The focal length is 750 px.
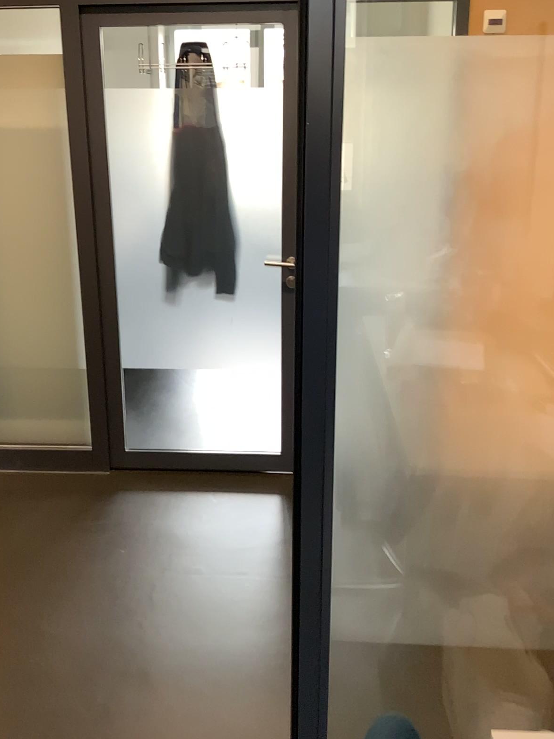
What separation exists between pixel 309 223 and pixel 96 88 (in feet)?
6.97

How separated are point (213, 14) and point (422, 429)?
6.25ft

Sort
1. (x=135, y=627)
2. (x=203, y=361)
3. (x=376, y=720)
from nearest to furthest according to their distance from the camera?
(x=376, y=720)
(x=135, y=627)
(x=203, y=361)

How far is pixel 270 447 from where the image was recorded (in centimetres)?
367

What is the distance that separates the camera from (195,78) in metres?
3.10

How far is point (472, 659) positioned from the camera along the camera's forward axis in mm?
2123

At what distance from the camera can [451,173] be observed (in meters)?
1.37

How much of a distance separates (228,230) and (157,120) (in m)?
0.55

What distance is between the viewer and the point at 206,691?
2.25 meters

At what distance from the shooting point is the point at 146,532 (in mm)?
3086

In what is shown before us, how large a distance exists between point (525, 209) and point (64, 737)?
2.46 metres

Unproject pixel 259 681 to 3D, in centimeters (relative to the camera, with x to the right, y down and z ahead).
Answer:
(-5, 93, 230)

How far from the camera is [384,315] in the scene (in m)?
1.47

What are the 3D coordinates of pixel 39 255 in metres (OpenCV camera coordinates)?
(-1.09, -0.52, 3.42)

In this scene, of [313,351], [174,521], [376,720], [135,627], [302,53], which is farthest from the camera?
[174,521]

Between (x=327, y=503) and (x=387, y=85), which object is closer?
(x=387, y=85)

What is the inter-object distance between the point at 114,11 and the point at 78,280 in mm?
1152

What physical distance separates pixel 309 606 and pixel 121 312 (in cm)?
208

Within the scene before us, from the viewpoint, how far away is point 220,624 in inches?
100.0

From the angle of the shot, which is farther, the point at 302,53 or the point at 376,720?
the point at 302,53

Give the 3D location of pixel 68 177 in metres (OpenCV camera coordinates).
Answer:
(-0.92, -0.85, 3.27)

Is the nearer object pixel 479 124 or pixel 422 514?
pixel 479 124

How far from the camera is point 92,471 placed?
3.61m
